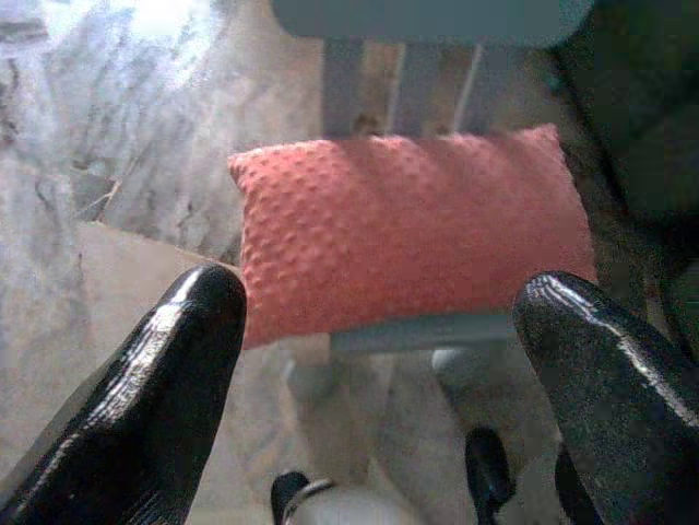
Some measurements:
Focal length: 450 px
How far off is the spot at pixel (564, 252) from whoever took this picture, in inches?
19.9 inches

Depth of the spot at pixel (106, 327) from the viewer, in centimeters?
79.0 centimeters

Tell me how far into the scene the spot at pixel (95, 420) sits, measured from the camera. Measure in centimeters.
5.8 centimeters

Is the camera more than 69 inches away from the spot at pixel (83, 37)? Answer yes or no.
No

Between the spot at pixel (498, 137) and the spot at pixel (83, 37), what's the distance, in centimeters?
104.6 centimeters

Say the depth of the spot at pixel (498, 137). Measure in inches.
22.6 inches

